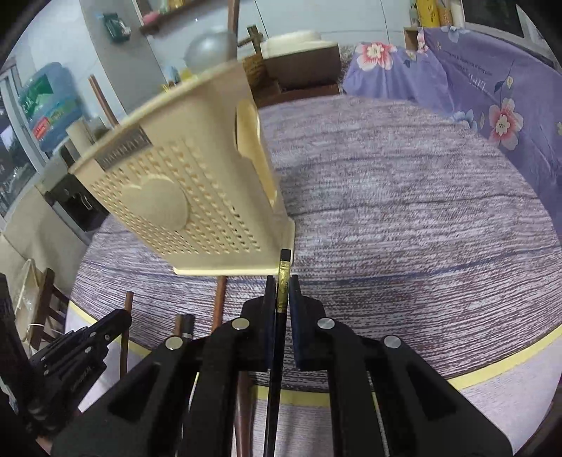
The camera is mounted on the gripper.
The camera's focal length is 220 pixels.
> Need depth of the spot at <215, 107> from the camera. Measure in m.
0.078
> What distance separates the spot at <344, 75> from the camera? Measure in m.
0.535
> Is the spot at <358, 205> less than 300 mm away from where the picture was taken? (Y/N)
Y
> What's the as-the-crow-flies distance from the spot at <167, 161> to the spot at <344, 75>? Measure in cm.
67.1
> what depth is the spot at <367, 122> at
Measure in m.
0.307
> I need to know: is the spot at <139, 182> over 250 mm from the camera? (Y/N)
N
